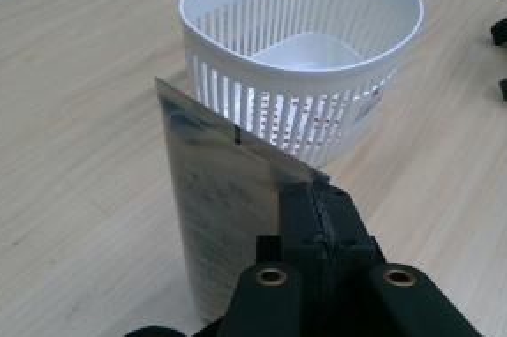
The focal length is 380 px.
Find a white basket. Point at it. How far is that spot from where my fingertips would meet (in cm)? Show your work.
Where the fingertips would meet: at (310, 214), depth: about 11.4 cm
White basket: at (297, 39), depth: about 32.9 cm
Ahead = object depth - fingertip depth = 32.9 - 11.4 = 21.5 cm
Right of the fingertips: about 0.8 cm
Down from the fingertips: about -13.6 cm
Distance = sqrt(ahead^2 + right^2 + down^2) = sqrt(21.5^2 + 0.8^2 + (-13.6)^2) = 25.5 cm
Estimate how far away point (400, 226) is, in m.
0.268
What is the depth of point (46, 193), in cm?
25.0
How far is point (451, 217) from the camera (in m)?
0.278
